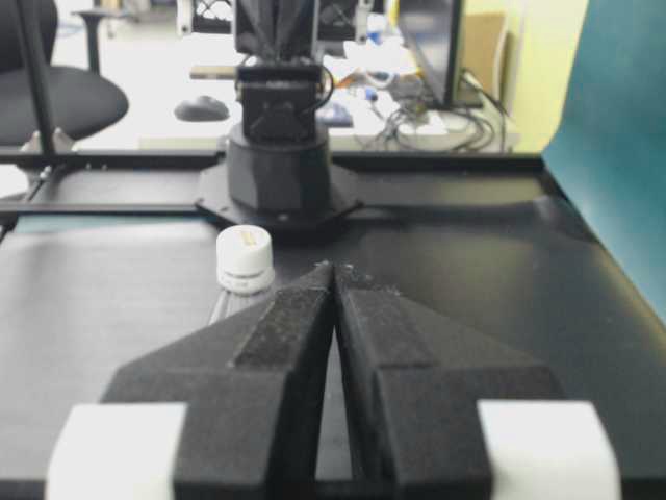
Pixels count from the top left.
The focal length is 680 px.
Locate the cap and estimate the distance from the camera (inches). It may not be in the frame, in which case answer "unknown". (x=245, y=257), 14.7 in
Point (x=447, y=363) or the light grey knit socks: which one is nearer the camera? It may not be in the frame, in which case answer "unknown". unknown
